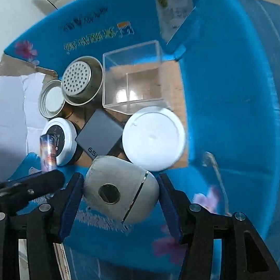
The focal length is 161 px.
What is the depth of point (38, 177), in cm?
11.7
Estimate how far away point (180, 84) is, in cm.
18.3
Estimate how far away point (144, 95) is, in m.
0.20
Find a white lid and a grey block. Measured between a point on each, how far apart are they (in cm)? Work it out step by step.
White lid: at (153, 137), depth ≈ 15.7 cm
Grey block: at (100, 137), depth ≈ 19.5 cm
Offset in the image plane ≈ 5.7 cm
Depth offset = 19.5 − 15.7 = 3.8 cm
Total distance = √(offset in the image plane² + depth offset²) = √(5.7² + 3.8²) = 6.9 cm
